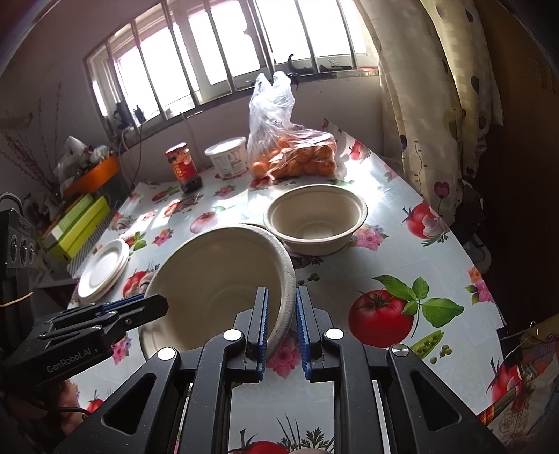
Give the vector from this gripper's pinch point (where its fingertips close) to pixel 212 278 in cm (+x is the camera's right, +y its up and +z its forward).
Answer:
(-6.0, 0.0, 5.3)

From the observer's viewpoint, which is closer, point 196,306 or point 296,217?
point 196,306

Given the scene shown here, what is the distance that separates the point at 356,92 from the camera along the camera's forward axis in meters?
0.565

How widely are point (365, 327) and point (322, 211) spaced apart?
18.0cm

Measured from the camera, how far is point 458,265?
192 mm

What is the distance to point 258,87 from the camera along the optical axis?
40.7 cm

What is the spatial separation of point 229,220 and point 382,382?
36.8cm

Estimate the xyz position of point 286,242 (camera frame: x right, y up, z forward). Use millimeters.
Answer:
(8, -6, 240)

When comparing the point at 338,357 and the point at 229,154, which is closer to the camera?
the point at 338,357

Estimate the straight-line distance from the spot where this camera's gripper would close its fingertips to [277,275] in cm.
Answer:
2.0

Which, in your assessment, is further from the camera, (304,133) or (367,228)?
(304,133)

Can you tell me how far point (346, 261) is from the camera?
0.257m

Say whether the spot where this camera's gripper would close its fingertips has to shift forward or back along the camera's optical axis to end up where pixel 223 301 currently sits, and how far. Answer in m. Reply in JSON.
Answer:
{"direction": "forward", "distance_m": 0.050}

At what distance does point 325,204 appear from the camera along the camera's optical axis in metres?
0.310

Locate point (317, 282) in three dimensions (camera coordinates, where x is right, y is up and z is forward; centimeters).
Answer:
(4.4, -5.3, 24.5)

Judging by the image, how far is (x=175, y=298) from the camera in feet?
0.554

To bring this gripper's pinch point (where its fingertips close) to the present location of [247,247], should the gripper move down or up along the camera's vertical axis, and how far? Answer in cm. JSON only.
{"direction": "up", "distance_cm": 2.9}

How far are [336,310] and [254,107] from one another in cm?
43.3

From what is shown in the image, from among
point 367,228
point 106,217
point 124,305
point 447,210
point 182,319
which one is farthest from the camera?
point 106,217

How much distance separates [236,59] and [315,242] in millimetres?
770

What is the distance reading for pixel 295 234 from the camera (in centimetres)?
30.6

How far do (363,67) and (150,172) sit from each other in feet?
2.969

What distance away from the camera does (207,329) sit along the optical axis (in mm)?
168

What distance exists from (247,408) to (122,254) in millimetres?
388

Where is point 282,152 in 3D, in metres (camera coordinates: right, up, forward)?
(0.008, 0.190, 0.457)

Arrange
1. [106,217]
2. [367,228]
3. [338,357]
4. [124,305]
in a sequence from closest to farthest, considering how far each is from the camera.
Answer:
[338,357], [124,305], [367,228], [106,217]

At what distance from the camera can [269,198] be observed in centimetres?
42.0
